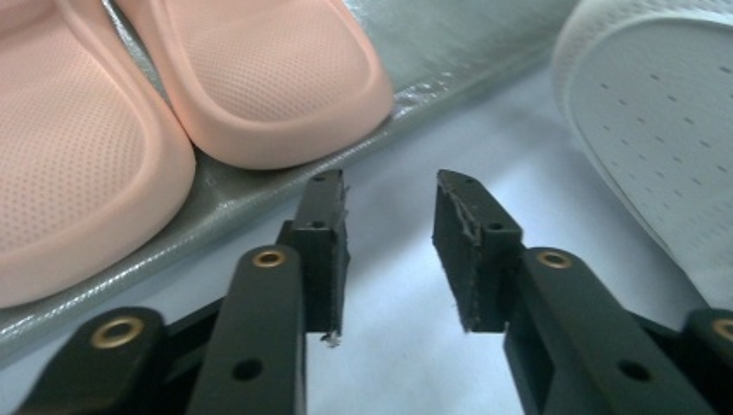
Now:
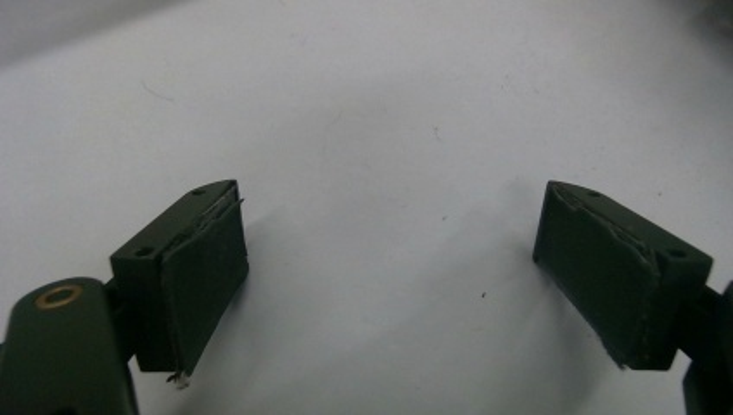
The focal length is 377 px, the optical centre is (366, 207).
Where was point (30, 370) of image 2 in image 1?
on the gripper
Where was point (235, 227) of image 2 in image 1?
on the gripper
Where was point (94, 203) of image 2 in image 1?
out of view
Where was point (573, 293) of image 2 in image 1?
on the gripper
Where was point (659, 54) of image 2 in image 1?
out of view
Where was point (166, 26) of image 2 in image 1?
out of view
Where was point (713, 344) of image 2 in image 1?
on the gripper
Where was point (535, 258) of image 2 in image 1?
on the gripper
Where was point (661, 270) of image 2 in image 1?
on the gripper
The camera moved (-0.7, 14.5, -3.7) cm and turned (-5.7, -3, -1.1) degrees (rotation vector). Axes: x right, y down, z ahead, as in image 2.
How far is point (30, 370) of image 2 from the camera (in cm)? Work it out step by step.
Same point in image 1: it moves with the camera, so can't triangulate
Depth: about 4.9 cm
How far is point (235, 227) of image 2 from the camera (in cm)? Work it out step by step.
Same point in image 1: it moves with the camera, so can't triangulate
Depth: about 8.6 cm
